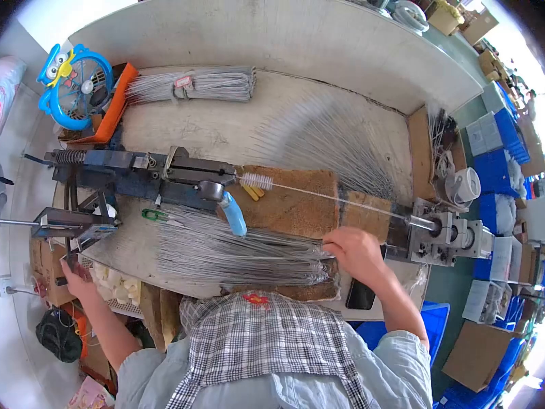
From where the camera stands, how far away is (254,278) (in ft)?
1.352

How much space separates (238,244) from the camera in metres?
0.407

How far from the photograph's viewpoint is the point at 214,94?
45.0 cm

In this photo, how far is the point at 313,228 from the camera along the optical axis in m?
0.398

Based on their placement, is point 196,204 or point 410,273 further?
point 410,273

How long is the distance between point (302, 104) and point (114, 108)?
479 millimetres

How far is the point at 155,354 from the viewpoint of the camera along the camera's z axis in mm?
225

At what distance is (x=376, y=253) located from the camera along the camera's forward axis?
29.9 cm

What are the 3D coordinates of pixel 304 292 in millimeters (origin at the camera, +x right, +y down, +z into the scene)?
(71, 188, 418)

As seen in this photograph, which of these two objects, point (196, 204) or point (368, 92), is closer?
point (196, 204)

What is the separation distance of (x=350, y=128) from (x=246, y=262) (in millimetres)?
409

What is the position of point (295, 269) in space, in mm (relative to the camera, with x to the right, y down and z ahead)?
(48, 131, 407)

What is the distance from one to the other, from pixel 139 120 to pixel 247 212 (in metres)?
0.397

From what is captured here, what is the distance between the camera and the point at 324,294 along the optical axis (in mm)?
423

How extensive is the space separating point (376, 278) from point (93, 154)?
0.552 m

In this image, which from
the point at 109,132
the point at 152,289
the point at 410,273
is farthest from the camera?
the point at 152,289

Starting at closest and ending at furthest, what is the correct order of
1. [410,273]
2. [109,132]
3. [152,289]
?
[109,132] → [410,273] → [152,289]

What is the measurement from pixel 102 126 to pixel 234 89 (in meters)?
0.347

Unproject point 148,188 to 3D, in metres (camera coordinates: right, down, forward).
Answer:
(-0.261, -0.038, 0.386)

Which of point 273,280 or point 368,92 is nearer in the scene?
point 273,280

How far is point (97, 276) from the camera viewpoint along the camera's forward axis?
549mm

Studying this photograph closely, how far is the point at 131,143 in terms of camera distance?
0.436m

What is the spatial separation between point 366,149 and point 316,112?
0.157 metres
